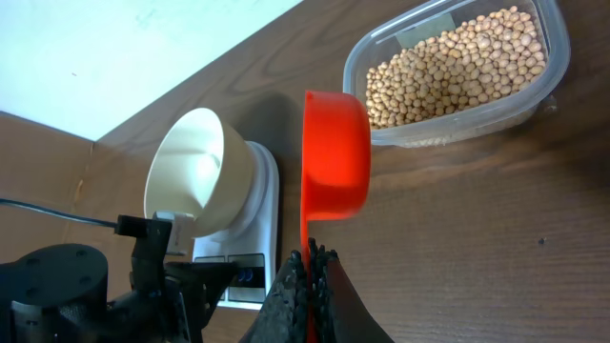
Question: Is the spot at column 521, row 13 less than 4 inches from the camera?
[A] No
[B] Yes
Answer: A

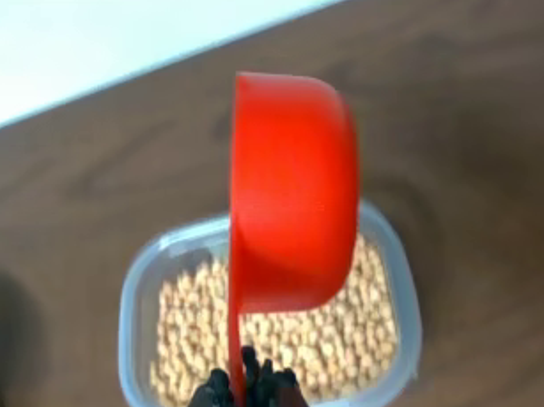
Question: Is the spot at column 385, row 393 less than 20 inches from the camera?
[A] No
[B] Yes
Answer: B

